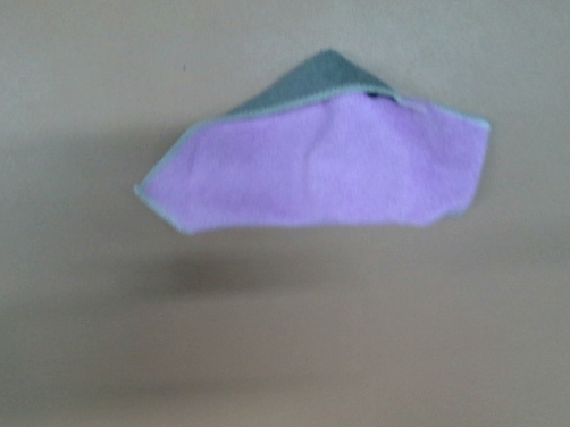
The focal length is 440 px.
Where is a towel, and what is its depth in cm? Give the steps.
Pixel: (319, 159)
Endpoints: (174, 144), (489, 133)
Apparent size = √((489 - 174)² + (144 - 133)²) = 315 px
Actual size ≈ 24.4 cm
Distance = focal length × actual size / apparent size = 440 × 24.4 / 315 = 34.1 cm
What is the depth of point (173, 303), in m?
0.399
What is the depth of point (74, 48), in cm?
32.9
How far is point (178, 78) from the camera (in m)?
0.335
